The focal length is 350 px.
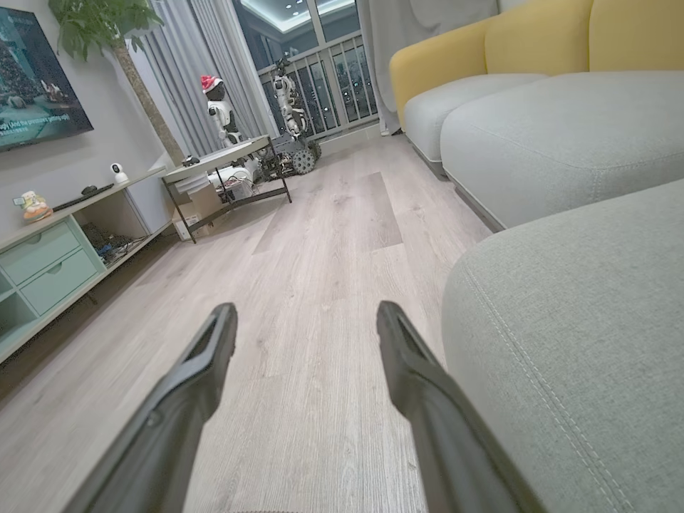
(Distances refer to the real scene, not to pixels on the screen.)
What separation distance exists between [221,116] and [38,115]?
5.068 ft

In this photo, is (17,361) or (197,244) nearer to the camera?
(17,361)

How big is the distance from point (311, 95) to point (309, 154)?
892mm

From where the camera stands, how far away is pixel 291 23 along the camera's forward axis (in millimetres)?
3405

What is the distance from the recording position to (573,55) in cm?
152.4

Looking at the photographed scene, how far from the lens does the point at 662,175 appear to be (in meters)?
0.607

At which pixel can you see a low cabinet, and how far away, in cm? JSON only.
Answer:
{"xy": [26, 263], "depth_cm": 133.8}

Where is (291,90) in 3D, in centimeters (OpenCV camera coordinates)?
(-44.3, -143.4, 305.8)

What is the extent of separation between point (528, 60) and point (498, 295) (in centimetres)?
195.4

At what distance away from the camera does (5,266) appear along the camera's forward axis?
125.7 centimetres

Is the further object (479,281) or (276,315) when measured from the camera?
(276,315)

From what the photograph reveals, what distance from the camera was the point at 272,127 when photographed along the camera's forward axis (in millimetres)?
3543

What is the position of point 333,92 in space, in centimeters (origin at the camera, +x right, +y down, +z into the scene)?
(-9.3, -165.9, 361.6)

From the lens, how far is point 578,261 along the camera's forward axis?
38.5 centimetres

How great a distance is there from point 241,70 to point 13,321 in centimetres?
289.4

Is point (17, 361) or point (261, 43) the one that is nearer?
point (17, 361)

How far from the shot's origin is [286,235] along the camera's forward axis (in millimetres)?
1834

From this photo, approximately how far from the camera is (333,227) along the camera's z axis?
5.647ft
